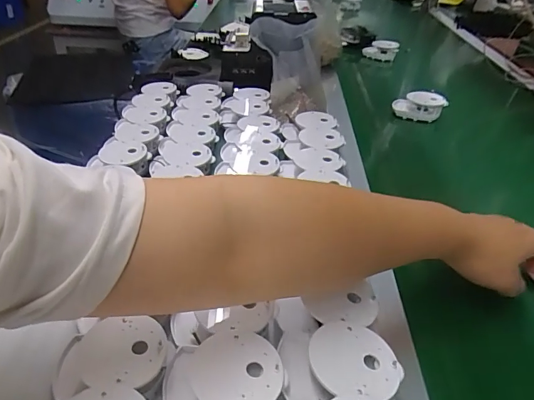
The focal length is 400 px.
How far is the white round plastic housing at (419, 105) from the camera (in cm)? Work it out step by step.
Edge pixels: (392, 102), (444, 108)
Real size ≈ 9.5 cm
Size in the image = √((444 - 392)² + (108 - 102)²) = 52 px
Distance from the camera = focal length · real size / size in the image = 400 · 9.5 / 52 = 73.1 cm
